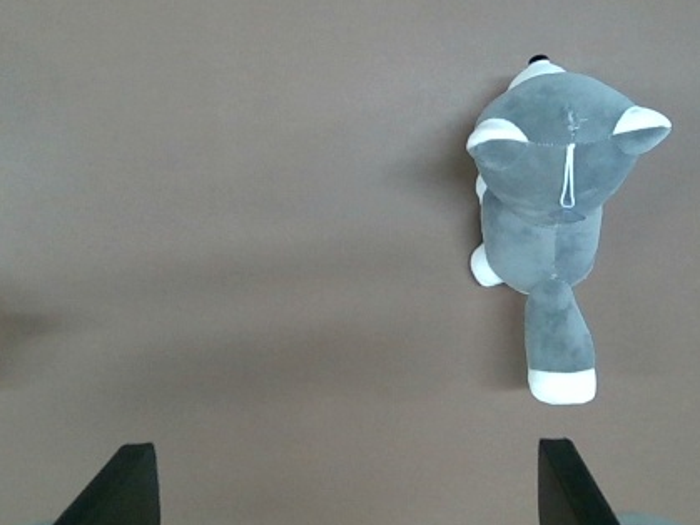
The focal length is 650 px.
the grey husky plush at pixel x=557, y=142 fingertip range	32.5 centimeters
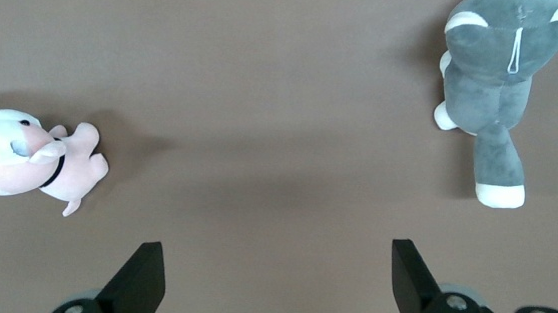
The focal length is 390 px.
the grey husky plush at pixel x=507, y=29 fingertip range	33.9 centimeters
